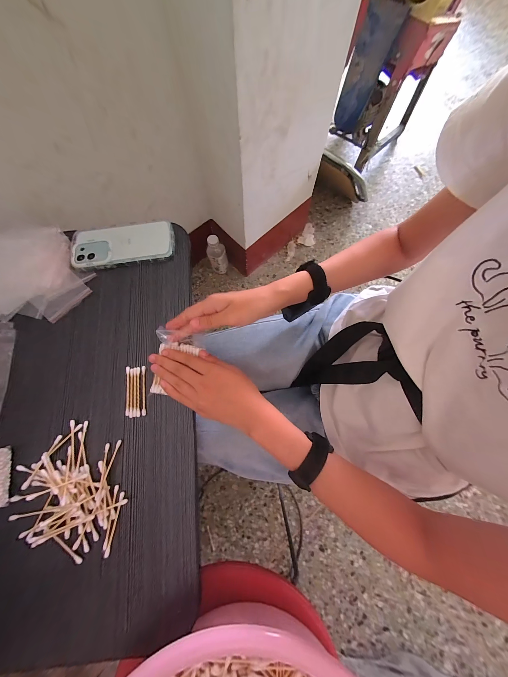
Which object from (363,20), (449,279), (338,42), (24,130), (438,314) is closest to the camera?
(449,279)

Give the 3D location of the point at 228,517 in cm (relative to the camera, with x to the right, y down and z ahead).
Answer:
(-8.1, 57.5, 70.7)

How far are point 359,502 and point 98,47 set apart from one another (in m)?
0.770

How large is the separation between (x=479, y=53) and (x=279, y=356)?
225.4 centimetres

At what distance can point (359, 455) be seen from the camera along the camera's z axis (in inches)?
12.86

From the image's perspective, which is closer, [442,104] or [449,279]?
[449,279]

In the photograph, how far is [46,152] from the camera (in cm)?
41.1

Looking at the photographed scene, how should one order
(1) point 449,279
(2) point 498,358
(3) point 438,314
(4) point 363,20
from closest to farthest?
(2) point 498,358 → (1) point 449,279 → (3) point 438,314 → (4) point 363,20

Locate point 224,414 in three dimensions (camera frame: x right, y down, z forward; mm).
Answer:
(-36, 95, 276)

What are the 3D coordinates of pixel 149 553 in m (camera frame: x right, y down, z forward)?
(-0.127, 0.261, 0.267)

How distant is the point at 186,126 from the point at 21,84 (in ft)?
0.896

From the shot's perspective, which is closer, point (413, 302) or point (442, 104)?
point (413, 302)

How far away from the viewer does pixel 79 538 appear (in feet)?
0.891

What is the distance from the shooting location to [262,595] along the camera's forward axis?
0.308m

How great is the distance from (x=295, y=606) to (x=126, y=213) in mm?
831

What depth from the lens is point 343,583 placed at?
65.5 centimetres

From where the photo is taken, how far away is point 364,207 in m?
1.006

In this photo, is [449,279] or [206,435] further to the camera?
[206,435]

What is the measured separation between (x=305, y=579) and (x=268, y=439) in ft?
2.418

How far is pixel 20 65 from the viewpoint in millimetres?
321

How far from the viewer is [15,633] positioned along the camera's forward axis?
0.943 feet

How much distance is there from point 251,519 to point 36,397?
700 millimetres

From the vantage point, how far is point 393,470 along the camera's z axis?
1.010 feet
